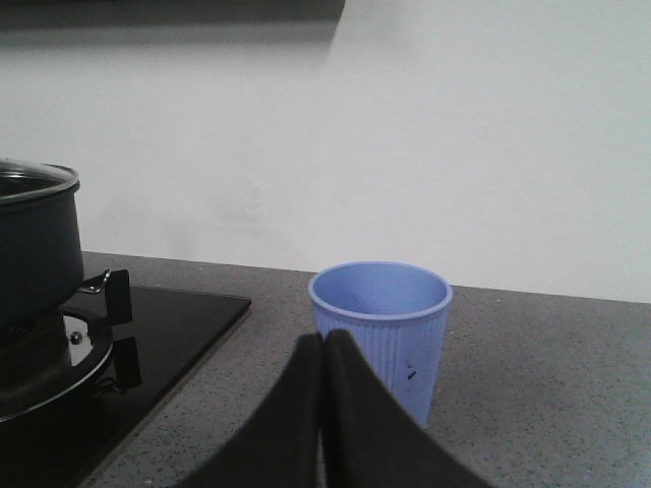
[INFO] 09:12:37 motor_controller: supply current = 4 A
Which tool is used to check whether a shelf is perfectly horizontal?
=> A spirit level
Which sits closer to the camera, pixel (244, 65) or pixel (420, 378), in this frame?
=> That would be pixel (420, 378).
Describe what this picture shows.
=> A blue ribbed container stands on a speckled grey surface in front of a pale wall, with part of a dark pot on a black surface at the left and a dark, blurry shape in the foreground.
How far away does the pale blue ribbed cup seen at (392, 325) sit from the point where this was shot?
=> Maybe 248 mm.
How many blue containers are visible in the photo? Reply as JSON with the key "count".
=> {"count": 1}
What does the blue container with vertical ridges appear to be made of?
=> It appears to be made of plastic.
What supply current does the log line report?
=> The log line reports a supply current of 4 A.
